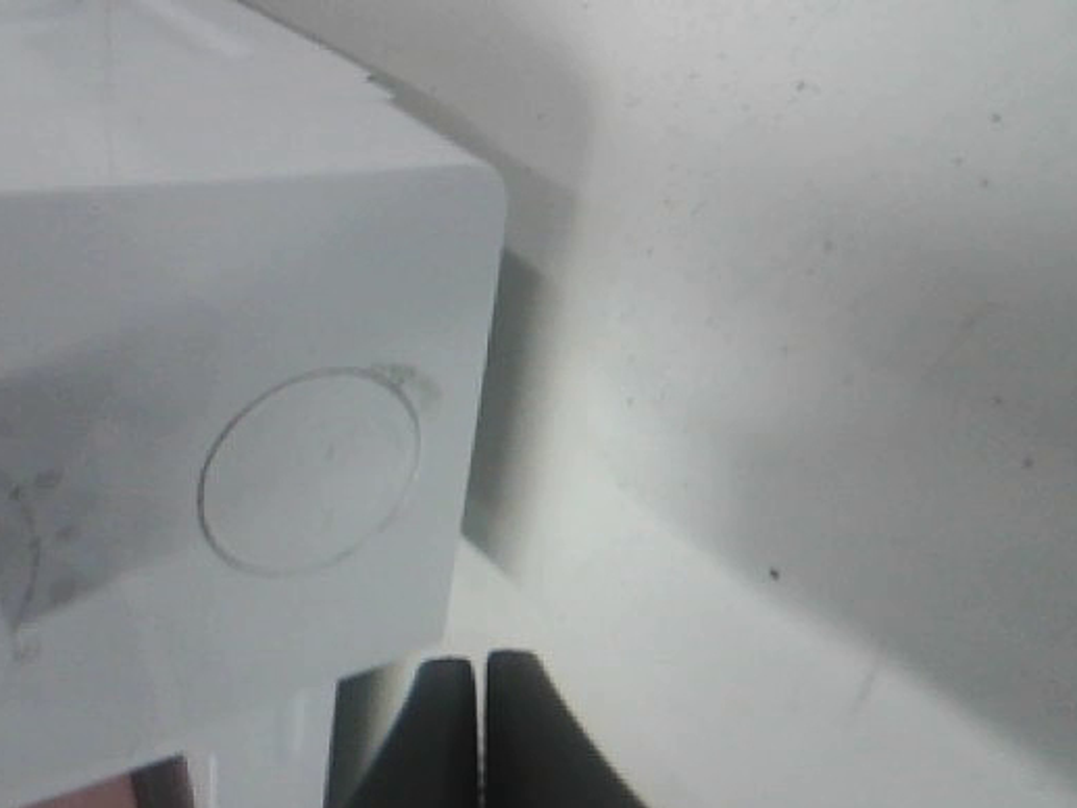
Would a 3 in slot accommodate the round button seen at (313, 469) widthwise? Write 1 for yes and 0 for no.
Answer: 1
